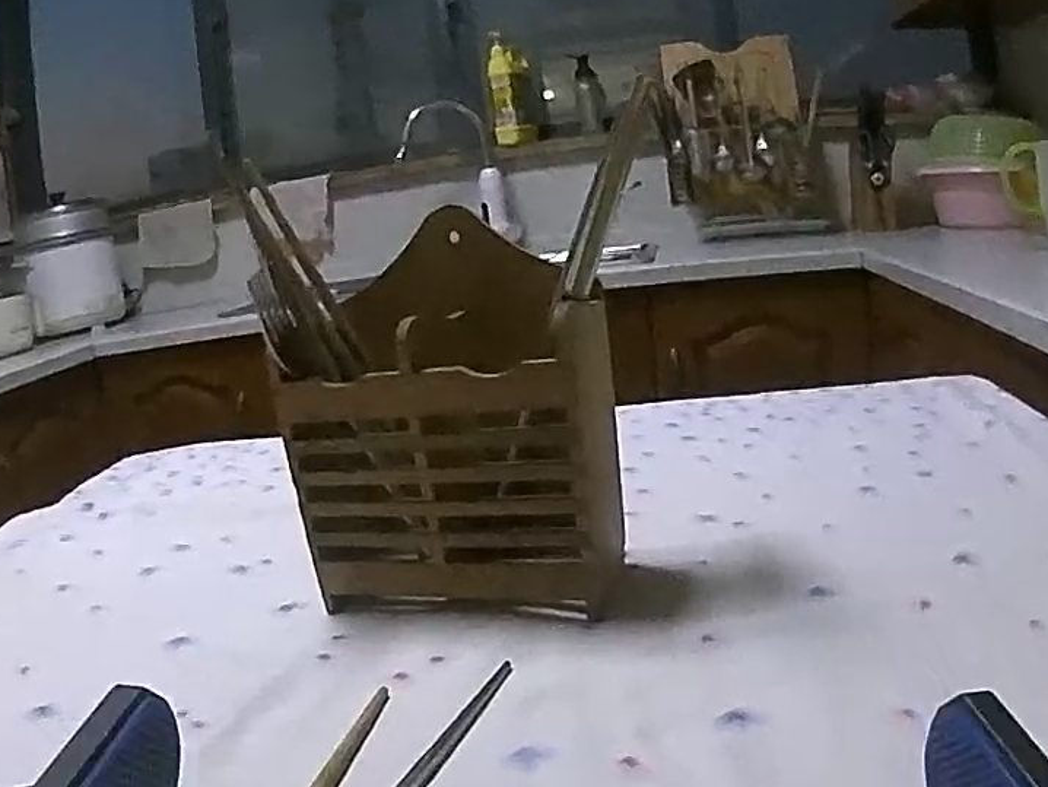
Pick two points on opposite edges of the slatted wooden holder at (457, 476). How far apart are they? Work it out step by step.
True span ≈ 18.9 cm
Opposite edges: (430, 216), (458, 602)
Span in the image = sqrt((458 - 430)^2 + (602 - 216)^2) = 387 px
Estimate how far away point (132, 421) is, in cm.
163.1
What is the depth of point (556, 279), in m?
0.422
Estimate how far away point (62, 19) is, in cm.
216.2
